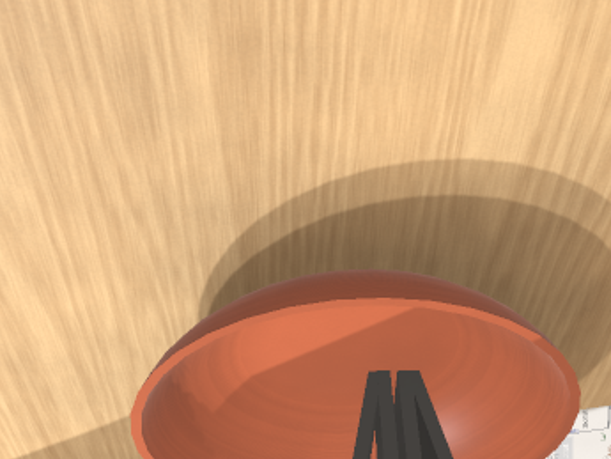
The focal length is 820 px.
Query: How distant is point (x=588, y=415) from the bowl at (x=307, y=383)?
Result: about 11.3 cm
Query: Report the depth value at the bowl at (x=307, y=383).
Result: about 28.0 cm
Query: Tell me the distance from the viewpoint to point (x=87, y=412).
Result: about 29.7 cm
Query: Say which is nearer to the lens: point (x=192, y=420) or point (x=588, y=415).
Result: point (x=192, y=420)
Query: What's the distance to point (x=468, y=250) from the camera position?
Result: about 23.7 cm
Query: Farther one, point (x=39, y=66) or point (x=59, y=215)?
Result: point (x=59, y=215)
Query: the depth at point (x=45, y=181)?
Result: about 21.1 cm
